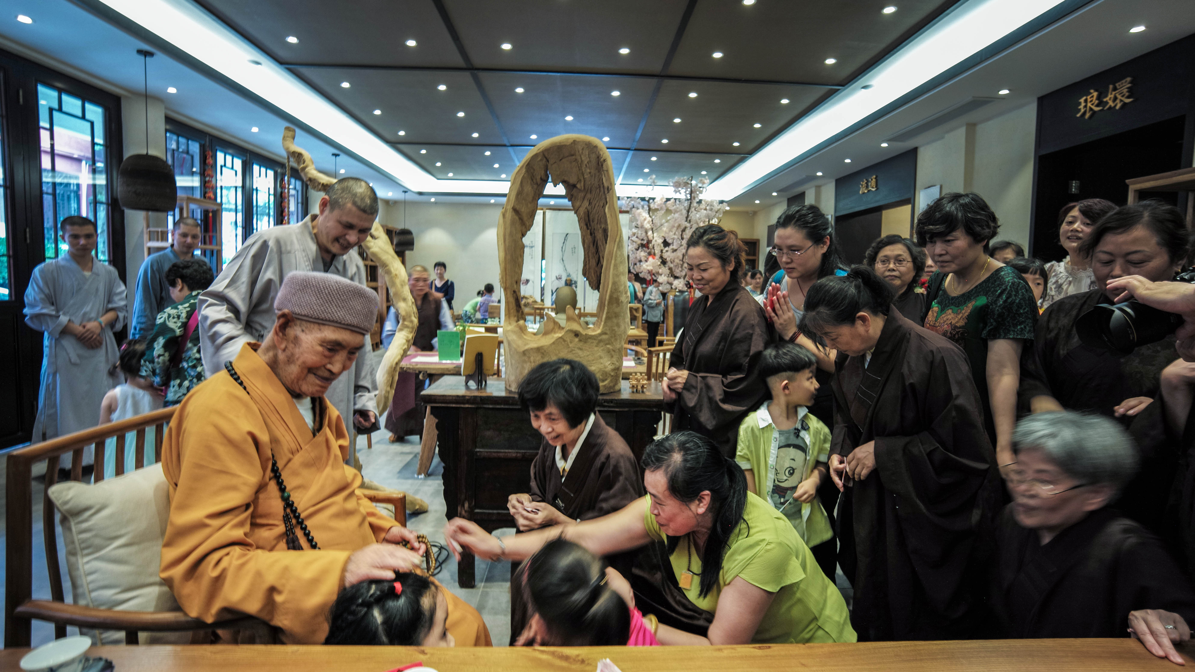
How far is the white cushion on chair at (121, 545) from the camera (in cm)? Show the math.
Edges: (156, 462), (156, 611)
True size ≈ 30.3 cm
Apparent size = 611 - 462 = 149 px
Focal length ≈ 600 px
Depth = focal length * true size / apparent size = 600 * 30.3 / 149 = 122.0 cm
